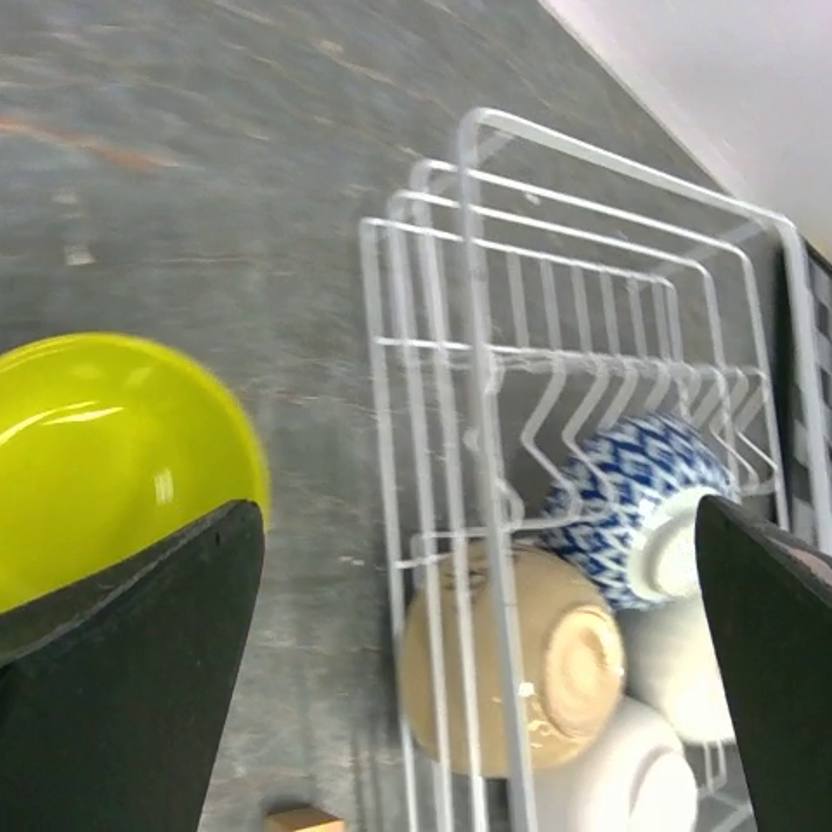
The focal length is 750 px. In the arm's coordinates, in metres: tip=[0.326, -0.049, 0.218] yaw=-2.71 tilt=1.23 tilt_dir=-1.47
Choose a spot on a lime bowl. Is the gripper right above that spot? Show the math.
Lime bowl: at (66, 468)
Going straight down, the gripper lands at: (132, 549)
Gap right in the picture: about -0.030 m
Gap up in the picture: about 0.028 m
Picture right, in the arm's axes = (cos(yaw), sin(yaw)) = (cos(-2.71), sin(-2.71)) = (-0.908, -0.418)
Picture up, in the arm's axes = (-sin(yaw), cos(yaw)) = (0.418, -0.908)
Move = gap right * picture right + gap up * picture up = -0.030 * (-0.908, -0.418) + 0.028 * (0.418, -0.908) = (0.039, -0.013) m
Goal = tip + move = (0.326, -0.049) + (0.039, -0.013) = (0.365, -0.062) m
Length of the move = sqrt(0.039^2 + (-0.013)^2) = 0.041 m
Lined up (within 0.02 m)? 0.041 >= 0.02, so no
